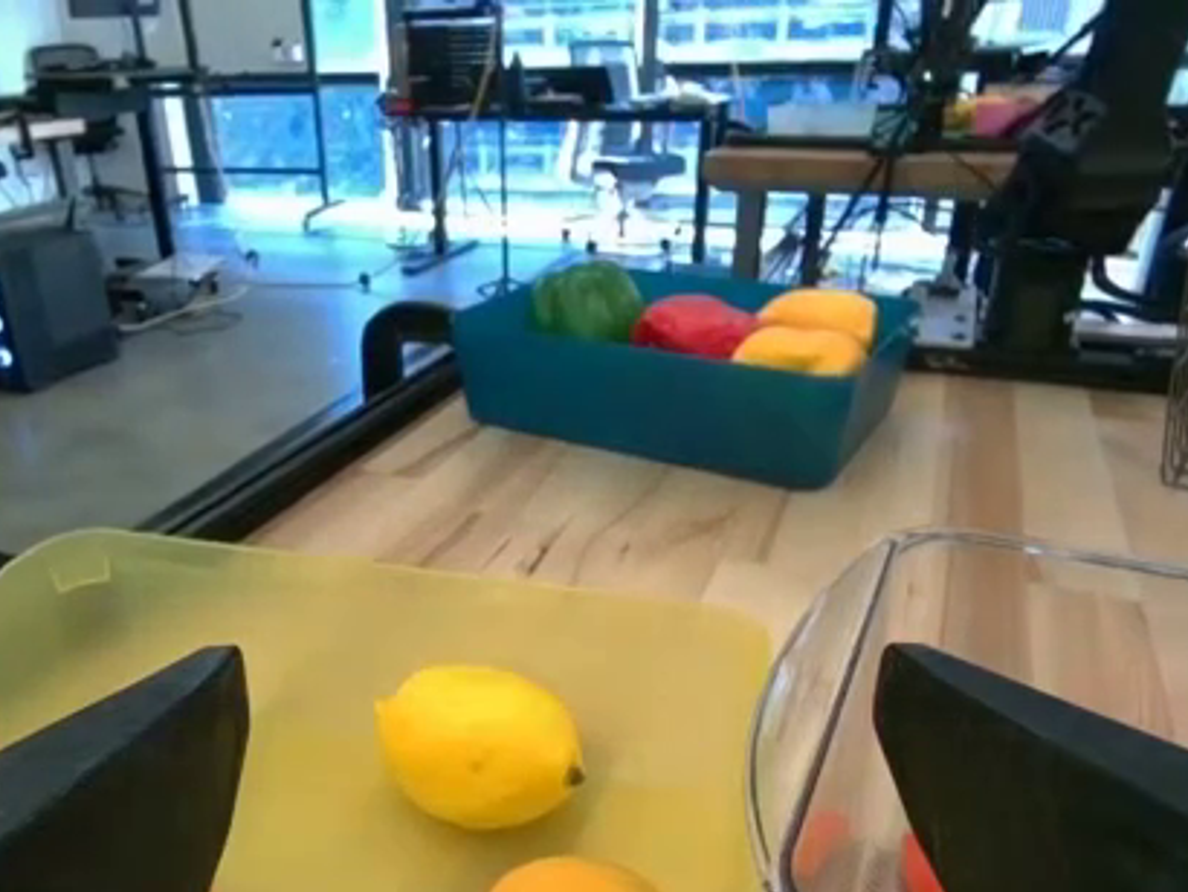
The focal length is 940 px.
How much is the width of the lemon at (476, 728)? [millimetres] 59 millimetres
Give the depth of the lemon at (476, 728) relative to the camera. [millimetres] 275 millimetres
